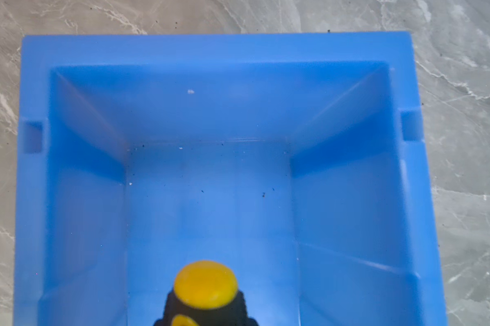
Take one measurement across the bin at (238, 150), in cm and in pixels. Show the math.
Actual size ~ 15.1 cm
Opposite edges: (16, 230), (434, 230)
Size in the image = 434 - 16 = 418 px
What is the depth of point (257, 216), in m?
0.208
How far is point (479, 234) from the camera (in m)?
0.220
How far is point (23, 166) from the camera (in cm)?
9.8
